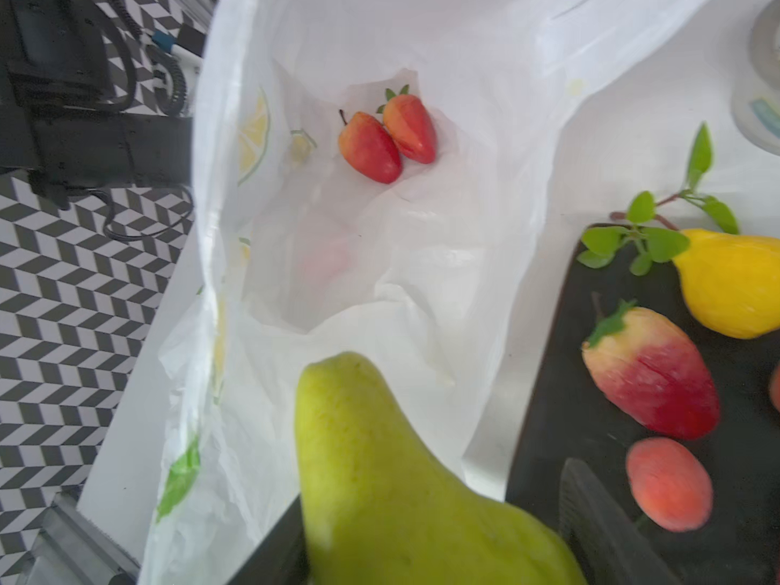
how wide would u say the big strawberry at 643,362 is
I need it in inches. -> 2.0 inches
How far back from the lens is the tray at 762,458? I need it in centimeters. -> 19.0 centimeters
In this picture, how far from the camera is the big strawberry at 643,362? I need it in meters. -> 0.196 meters
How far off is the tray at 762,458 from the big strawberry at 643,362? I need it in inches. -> 3.0 inches
